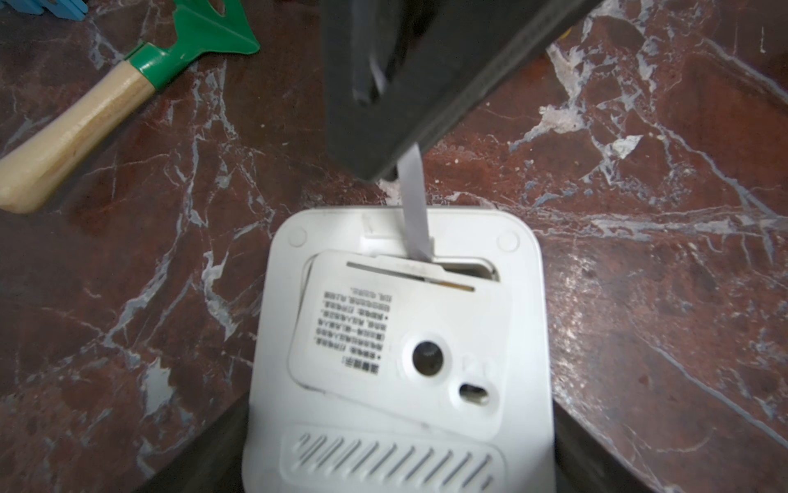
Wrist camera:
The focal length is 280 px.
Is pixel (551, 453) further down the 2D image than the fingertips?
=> Yes.
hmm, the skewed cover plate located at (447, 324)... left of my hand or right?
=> Right.
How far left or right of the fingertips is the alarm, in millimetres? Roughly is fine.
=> About 2 millimetres to the right, I think.
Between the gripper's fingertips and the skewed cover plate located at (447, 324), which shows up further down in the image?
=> The gripper's fingertips are further down in the image.
